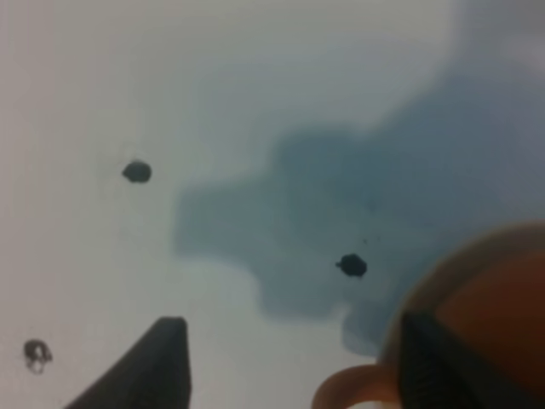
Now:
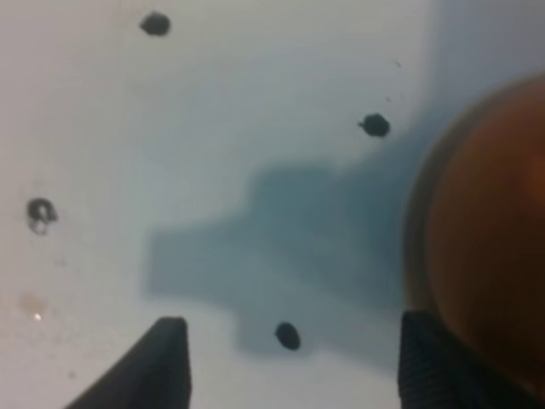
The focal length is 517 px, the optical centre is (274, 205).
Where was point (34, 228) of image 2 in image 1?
[31, 368]
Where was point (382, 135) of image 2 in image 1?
[360, 275]
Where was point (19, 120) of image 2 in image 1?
[12, 267]
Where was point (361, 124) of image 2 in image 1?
[338, 264]
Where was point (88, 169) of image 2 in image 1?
[78, 311]
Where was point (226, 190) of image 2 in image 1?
[209, 329]
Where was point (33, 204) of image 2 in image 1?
[29, 345]
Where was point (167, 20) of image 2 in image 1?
[148, 167]
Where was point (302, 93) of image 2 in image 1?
[280, 235]
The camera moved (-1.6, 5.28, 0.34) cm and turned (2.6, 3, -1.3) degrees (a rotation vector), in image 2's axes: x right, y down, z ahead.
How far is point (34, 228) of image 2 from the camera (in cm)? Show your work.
Match in image 1: (31, 368)
Lens distortion: small
Without the rotation = (31, 368) rotated by (-2.6, -3, 1.3) degrees = (-11, 393)
Shift in y = 393 − 228 = 165 px
Pixels from centre = 393 − 205 = 188 px
Depth = (focal length × move down − pixels from centre × move ahead) / shift = (517 × 5.28 − 188 × 0.34) / 165 = (2729.76 − 63.92) / 165 = 2665.84 / 165 = 16.2 cm
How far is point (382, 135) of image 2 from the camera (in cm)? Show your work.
Match in image 1: (360, 275)
Lens distortion: small
Without the rotation = (360, 275) rotated by (-2.6, -3, 1.3) degrees = (331, 300)
Shift in y = 300 − 135 = 165 px
Pixels from centre = 300 − 205 = 95 px
Depth = (focal length × move down − pixels from centre × move ahead) / shift = (517 × 5.28 − 95 × 0.34) / 165 = (2729.76 − 32.3) / 165 = 2697.46 / 165 = 16.3 cm
